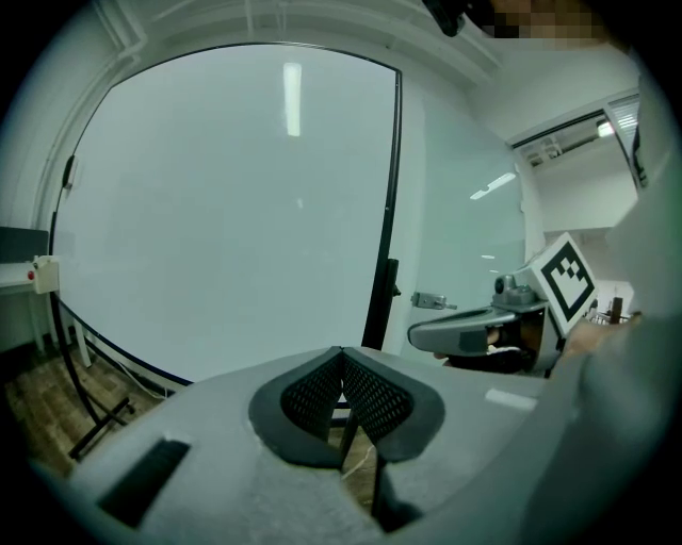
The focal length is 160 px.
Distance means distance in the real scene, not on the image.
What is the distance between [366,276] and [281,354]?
0.212 metres

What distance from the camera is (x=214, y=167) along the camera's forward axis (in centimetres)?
21.8

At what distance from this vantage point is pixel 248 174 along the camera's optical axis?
0.763 ft

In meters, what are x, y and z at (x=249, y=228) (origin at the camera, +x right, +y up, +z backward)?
(-0.152, 0.070, -0.242)

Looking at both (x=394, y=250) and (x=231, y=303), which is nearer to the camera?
(x=231, y=303)

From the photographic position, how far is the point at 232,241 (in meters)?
0.236

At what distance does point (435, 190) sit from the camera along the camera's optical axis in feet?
2.620

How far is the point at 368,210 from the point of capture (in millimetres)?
279

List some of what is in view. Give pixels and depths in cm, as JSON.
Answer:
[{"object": "whiteboard", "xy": [236, 214], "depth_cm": 23.4}]

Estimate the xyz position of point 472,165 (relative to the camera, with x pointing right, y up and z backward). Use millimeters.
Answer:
(878, 707, -788)

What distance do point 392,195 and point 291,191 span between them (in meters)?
0.186

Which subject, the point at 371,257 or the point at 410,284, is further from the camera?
the point at 410,284

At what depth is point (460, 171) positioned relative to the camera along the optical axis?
789mm

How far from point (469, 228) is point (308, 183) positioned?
0.966 m

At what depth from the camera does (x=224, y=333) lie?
24.1 cm

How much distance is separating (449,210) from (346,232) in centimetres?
84.5

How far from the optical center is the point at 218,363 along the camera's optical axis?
0.787 feet
